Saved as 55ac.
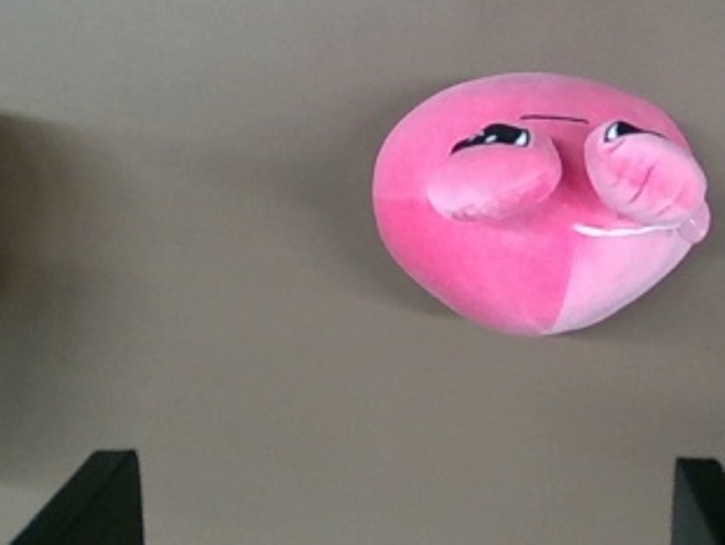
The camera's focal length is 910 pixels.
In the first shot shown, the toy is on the right.
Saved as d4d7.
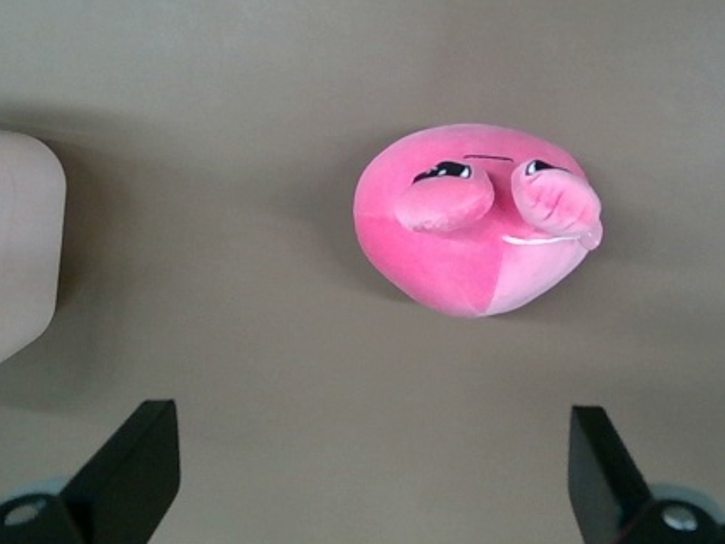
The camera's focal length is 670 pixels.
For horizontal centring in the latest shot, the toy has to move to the left.
